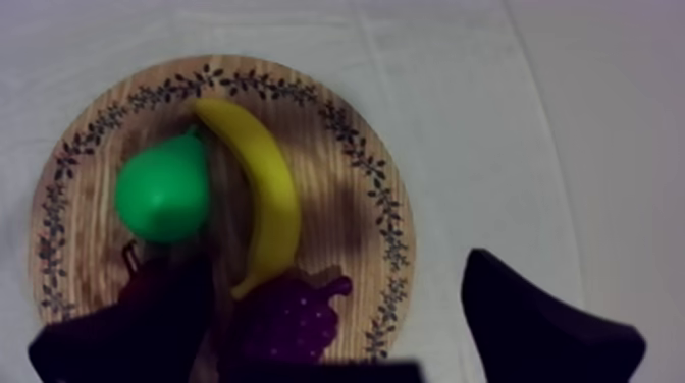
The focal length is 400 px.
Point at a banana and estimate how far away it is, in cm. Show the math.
Pixel: (263, 195)
Edges: (236, 104), (272, 278)
Size in the image = √((272 - 236)² + (278 - 104)²) = 178 px
Real size ≈ 12.9 cm
Distance from the camera = focal length · real size / size in the image = 400 · 12.9 / 178 = 29.0 cm
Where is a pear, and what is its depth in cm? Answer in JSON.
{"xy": [163, 195], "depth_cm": 21.7}
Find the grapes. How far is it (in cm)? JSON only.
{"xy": [290, 320], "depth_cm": 24.9}
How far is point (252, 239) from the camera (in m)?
0.27
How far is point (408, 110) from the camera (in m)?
0.35
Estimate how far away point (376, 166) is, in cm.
32.1
